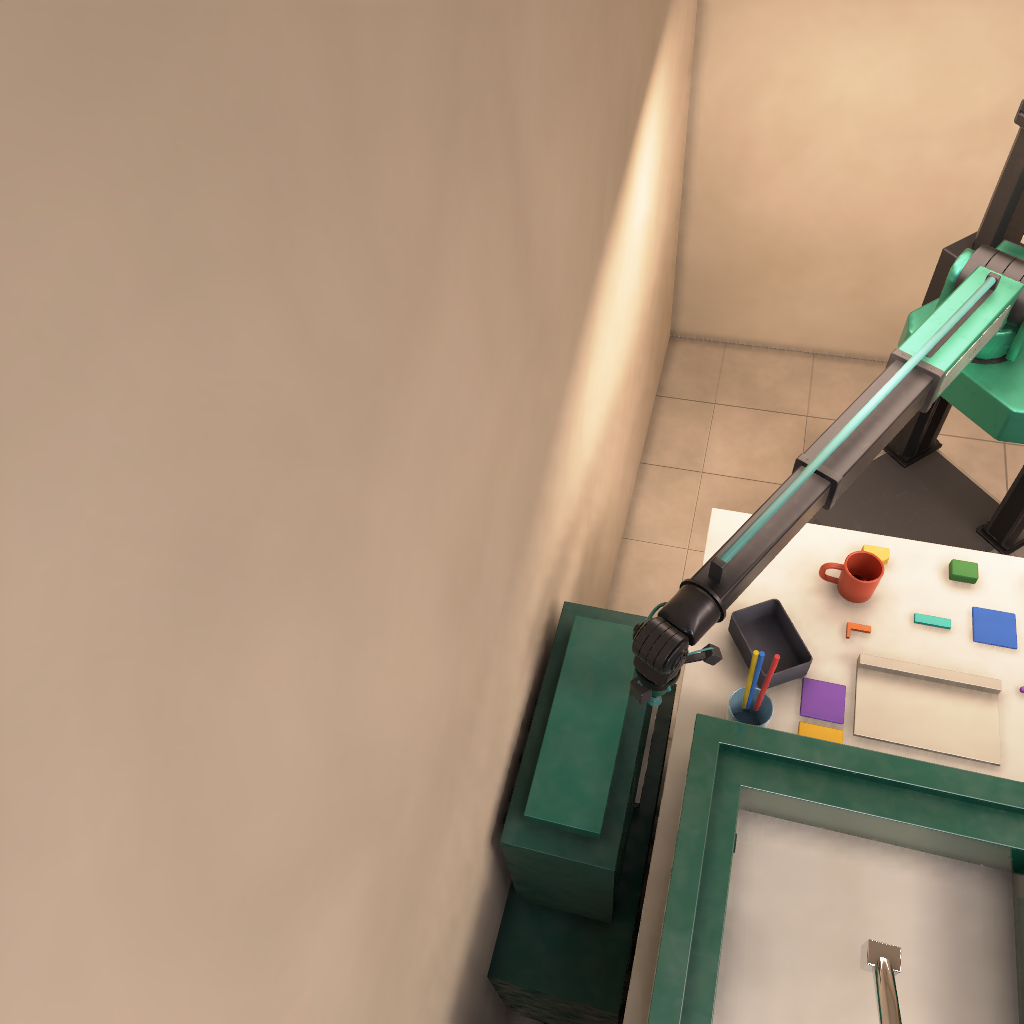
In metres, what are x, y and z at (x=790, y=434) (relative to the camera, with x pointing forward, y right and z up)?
(2.893, 0.904, 0.252)

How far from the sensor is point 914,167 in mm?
2481

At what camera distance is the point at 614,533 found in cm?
247.6

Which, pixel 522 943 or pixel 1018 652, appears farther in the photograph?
pixel 522 943

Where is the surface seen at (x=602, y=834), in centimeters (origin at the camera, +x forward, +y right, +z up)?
(137.0, 13.9, -49.6)

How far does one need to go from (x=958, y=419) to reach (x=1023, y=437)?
1223mm

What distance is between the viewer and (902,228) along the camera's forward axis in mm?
2637

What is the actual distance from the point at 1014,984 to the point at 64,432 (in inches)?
55.02

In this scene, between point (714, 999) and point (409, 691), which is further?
point (714, 999)

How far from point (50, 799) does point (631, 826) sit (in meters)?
1.501

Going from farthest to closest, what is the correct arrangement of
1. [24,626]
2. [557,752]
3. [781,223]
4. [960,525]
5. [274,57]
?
1. [781,223]
2. [960,525]
3. [557,752]
4. [274,57]
5. [24,626]

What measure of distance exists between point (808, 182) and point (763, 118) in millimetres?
243

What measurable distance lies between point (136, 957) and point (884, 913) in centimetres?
114.8

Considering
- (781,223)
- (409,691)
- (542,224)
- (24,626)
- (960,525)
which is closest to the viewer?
(24,626)

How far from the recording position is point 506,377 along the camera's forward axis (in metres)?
1.023

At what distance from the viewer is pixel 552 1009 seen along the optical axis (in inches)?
68.38

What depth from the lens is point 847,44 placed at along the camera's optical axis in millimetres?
2271

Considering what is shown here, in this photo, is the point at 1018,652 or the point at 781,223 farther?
the point at 781,223

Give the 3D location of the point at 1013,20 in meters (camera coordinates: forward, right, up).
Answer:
(2.132, 1.200, 1.176)

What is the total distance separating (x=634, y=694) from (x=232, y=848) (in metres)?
0.936

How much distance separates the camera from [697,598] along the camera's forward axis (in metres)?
1.318

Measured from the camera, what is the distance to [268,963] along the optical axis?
2.097ft

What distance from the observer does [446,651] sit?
96.7 centimetres
